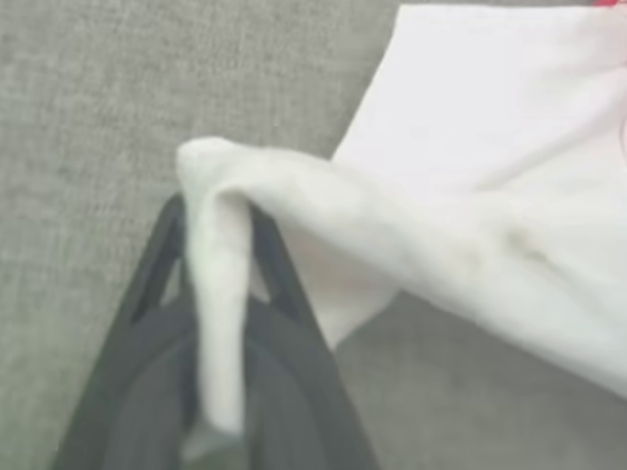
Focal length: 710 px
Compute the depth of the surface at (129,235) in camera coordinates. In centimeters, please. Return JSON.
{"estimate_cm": 11.9}

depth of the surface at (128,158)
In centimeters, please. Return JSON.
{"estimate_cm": 12.5}

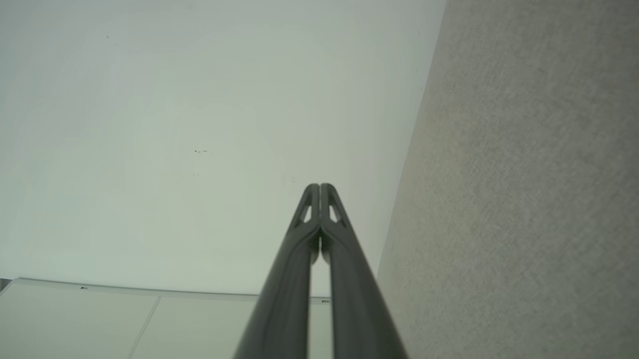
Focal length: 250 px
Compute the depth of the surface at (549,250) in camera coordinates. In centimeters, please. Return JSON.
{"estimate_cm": 14.5}

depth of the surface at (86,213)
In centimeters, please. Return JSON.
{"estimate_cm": 83.0}

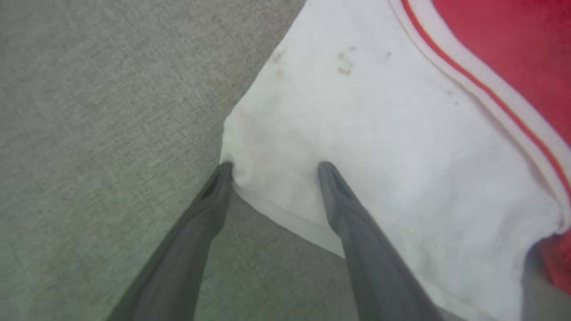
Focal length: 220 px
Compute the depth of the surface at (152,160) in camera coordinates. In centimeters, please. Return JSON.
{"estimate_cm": 9.1}

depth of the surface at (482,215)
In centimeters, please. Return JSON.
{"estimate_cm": 10.5}

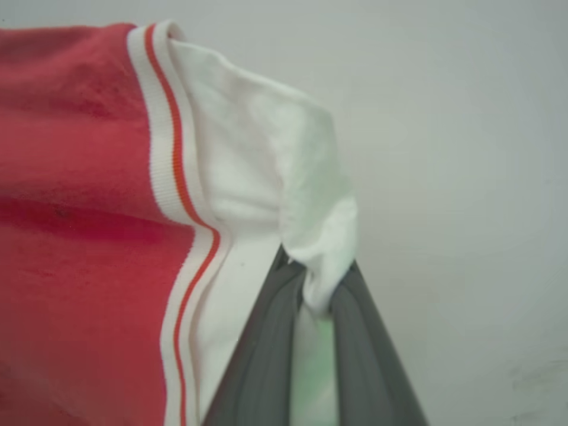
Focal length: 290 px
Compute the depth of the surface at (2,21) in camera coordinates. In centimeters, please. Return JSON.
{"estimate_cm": 27.4}

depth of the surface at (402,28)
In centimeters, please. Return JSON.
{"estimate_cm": 18.4}

